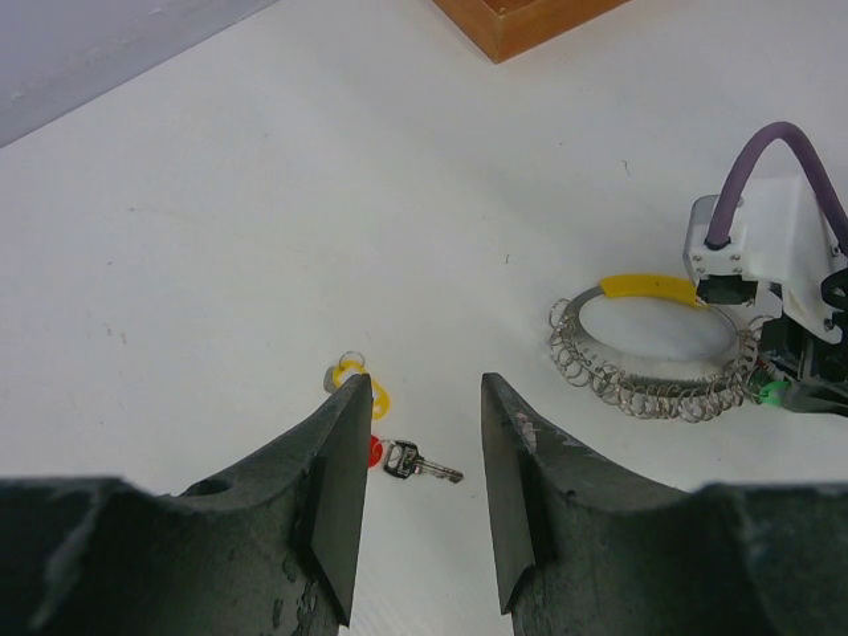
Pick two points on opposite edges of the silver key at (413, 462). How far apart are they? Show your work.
Actual span ≈ 4.9 cm
Endpoints: (388, 456), (461, 473)
Span in the image = sqrt((461 - 388)^2 + (473 - 456)^2) = 75 px
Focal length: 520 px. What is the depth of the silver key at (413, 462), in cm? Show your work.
Distance from the camera = focal length * actual span / span in the image = 520 * 4.9 / 75 = 34.0 cm
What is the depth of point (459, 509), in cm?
32.6
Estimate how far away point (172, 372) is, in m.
0.372
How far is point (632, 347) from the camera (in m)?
0.365
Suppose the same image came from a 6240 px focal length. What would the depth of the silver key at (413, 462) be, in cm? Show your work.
Distance from the camera = focal length * actual span / span in the image = 6240 * 4.9 / 75 = 407.7 cm
